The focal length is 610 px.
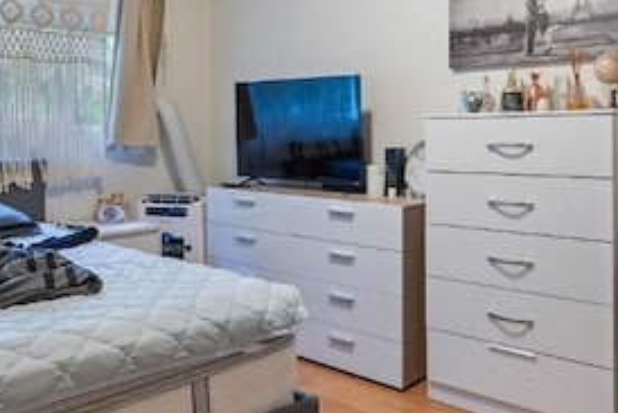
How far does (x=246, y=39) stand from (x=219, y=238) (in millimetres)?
1316

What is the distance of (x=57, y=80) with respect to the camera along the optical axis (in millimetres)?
3469

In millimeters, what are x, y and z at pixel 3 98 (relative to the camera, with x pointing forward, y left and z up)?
(3294, 1562, 585)

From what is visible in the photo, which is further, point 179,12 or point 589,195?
point 179,12

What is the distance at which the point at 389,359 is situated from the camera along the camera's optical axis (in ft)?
9.38

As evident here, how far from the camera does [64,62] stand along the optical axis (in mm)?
3487

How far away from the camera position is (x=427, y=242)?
8.55ft

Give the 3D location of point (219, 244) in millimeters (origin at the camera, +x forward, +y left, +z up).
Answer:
(3633, 492, -199)

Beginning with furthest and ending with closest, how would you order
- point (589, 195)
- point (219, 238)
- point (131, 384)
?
point (219, 238), point (589, 195), point (131, 384)

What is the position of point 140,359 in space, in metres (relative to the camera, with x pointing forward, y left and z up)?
(1.60, 0.40, -0.36)

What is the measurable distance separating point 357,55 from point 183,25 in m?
1.37

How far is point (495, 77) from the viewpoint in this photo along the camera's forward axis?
9.07ft

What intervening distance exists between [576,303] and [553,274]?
0.13m

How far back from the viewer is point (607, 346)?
214cm

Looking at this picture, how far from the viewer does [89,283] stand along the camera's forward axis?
1.95 metres

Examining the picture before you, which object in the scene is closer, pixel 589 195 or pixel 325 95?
pixel 589 195

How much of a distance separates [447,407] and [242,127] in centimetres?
199

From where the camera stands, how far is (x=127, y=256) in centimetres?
246

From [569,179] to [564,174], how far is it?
0.08ft

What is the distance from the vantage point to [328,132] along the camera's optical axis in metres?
3.24

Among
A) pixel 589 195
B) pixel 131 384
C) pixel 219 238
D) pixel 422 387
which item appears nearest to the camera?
pixel 131 384

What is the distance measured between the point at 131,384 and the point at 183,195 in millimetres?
2236

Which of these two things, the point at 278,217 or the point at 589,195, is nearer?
the point at 589,195
